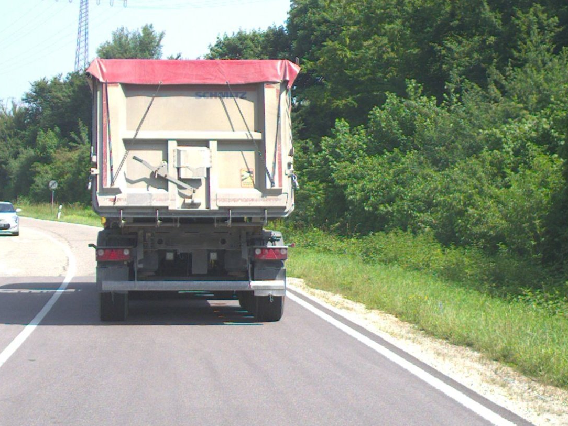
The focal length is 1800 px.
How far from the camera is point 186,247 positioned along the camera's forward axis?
2238 centimetres

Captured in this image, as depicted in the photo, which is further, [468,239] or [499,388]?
[468,239]

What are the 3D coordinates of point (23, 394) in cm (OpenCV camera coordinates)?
(-208, 144, 1428)

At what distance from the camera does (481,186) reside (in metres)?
42.7

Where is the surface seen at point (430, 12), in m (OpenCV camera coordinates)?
(5.55, -7.50, 67.93)

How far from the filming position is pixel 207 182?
2193 cm

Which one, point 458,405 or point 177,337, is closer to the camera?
point 458,405

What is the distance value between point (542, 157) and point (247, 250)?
22489 millimetres

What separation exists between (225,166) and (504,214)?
18510 mm

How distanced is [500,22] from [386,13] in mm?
10141

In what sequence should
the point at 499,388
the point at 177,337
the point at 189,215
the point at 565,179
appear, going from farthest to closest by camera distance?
1. the point at 565,179
2. the point at 189,215
3. the point at 177,337
4. the point at 499,388

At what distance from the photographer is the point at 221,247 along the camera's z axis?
22.6 meters

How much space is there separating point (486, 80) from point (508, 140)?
718 inches

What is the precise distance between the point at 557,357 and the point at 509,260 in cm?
1723

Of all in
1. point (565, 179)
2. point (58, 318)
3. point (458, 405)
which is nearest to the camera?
point (458, 405)

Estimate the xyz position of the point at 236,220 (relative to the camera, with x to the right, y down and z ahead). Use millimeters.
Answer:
(-588, 89, 21942)

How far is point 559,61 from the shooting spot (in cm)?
5132

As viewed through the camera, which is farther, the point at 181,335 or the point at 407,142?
the point at 407,142

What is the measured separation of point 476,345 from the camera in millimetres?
20781

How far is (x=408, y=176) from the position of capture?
5271cm

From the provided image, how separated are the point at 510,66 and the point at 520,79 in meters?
3.27

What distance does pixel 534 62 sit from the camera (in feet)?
201

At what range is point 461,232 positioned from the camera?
44.0 meters
